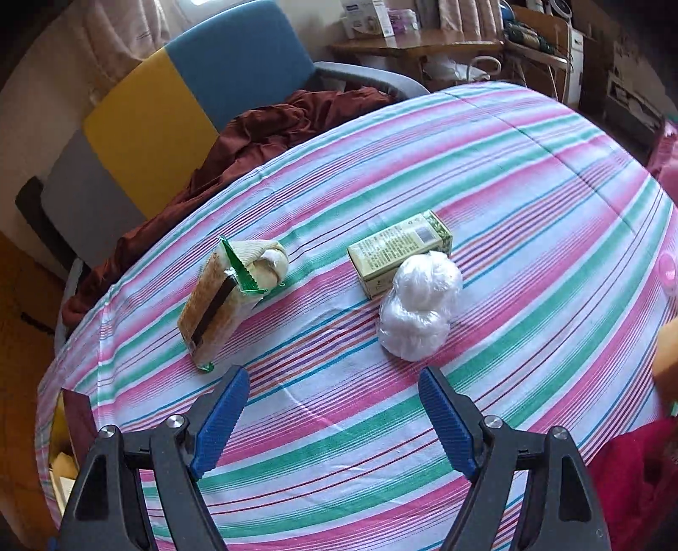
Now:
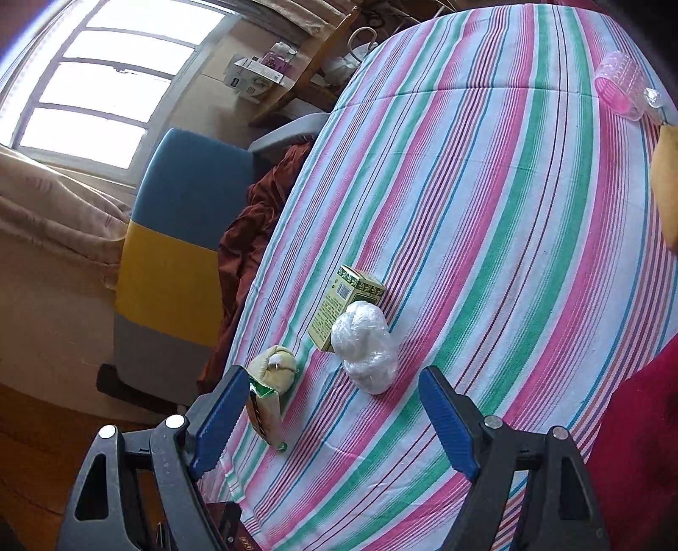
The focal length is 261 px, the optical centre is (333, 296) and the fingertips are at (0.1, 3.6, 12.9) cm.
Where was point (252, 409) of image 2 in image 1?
[207, 302]
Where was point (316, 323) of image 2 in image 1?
[368, 246]
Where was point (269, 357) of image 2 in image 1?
[266, 250]
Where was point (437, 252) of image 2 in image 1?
[514, 264]
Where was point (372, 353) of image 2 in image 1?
[433, 313]
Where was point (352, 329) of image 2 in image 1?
[435, 276]
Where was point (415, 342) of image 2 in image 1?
[465, 327]
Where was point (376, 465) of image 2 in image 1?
[357, 442]
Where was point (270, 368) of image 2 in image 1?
[259, 263]
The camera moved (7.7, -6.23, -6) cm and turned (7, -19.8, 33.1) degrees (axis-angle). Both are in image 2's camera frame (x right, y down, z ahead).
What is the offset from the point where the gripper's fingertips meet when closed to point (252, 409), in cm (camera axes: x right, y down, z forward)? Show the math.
In image 1: (207, 302)
Lens distortion: noticeable, but triangulation still works here
Without the rotation = (207, 302) rotated by (-7, 19.8, -33.1) degrees = (330, 370)
Shift in x = 330 - 252 = 78 px
Pixels from centre = 330 - 333 = -3 px
Depth = (focal length · move right - pixels from centre · move ahead) / shift = (261 · 7.7 - (-3) · (-6)) / 78 = (2009.7 - 18) / 78 = 1991.7 / 78 = 25.5 cm
Right of the camera ≈ -8.7 cm
Down from the camera ≈ 12.3 cm
From the fingertips = (right, down, depth) - fingertips = (-8.7, 12.3, 25.5) - (0.1, 3.6, 12.9) = (-8.8, 8.7, 12.6) cm
Between the fingers? no
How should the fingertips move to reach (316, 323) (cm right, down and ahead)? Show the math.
In image 1: (368, 246)
Lens distortion: small
Without the rotation = (368, 246) rotated by (-7, 19.8, -33.1) degrees = (433, 236)
Shift in x = 433 - 316 = 117 px
Pixels from centre = 433 - 333 = 100 px
Depth = (focal length · move right - pixels from centre · move ahead) / shift = (261 · 7.7 - 100 · (-6)) / 117 = (2009.7 - (-600)) / 117 = 2609.7 / 117 = 22.3 cm
Right of the camera = (x - centre x) · depth / focal length = (316 - 333) · 22.3 / 261 = -1.5 cm
Down from the camera = (y - centre y) · depth / focal length = (323 - 296) · 22.3 / 261 = 2.3 cm
From the fingertips = (right, down, depth) - fingertips = (-1.5, 2.3, 22.3) - (0.1, 3.6, 12.9) = (-1.6, -1.3, 9.4) cm
Between the fingers? no
